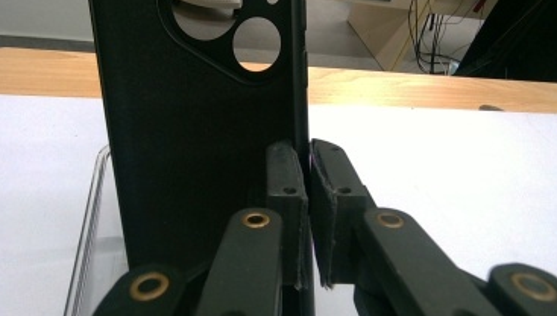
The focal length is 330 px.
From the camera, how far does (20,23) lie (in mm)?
1099

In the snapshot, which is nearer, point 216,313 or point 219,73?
point 216,313

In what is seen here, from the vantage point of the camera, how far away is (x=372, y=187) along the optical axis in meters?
0.250

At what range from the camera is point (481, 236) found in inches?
9.50

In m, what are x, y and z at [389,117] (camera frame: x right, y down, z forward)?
(0.106, -0.039, 0.317)

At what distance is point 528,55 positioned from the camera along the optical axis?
1243 mm

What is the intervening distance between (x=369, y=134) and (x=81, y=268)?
23.4 cm

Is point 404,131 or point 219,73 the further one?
point 404,131

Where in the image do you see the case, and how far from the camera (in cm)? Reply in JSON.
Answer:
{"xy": [188, 119], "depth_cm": 10.2}

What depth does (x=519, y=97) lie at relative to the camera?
44.7 cm

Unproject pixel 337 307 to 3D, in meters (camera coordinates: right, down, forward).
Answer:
(0.032, 0.082, 0.183)

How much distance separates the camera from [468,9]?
1485 mm

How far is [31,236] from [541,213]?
357mm

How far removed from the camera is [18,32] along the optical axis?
1.121 metres

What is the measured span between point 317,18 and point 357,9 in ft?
0.762

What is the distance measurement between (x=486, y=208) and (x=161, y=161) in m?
0.257

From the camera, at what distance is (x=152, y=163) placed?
0.106 meters

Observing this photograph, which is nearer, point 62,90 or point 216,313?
point 216,313
